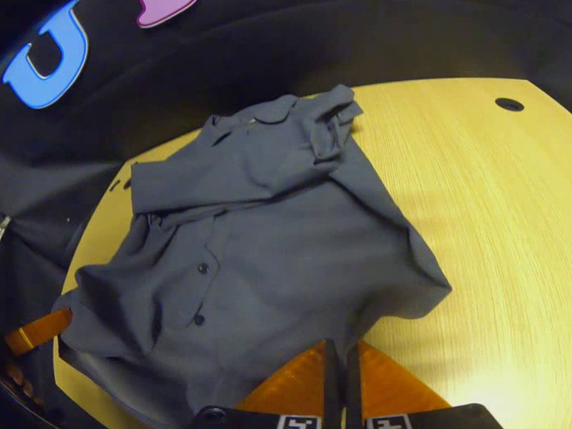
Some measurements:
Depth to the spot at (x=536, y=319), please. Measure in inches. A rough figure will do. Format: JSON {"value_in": 5}
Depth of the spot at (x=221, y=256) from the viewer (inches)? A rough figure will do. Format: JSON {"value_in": 13}
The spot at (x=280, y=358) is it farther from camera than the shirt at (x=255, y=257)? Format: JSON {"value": false}
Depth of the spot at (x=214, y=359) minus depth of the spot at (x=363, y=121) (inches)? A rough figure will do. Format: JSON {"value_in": -7}
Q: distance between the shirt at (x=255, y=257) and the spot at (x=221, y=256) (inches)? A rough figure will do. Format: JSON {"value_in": 2}
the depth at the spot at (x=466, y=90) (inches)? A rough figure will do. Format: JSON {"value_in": 15}
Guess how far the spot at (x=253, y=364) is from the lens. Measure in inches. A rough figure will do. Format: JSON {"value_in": 9}
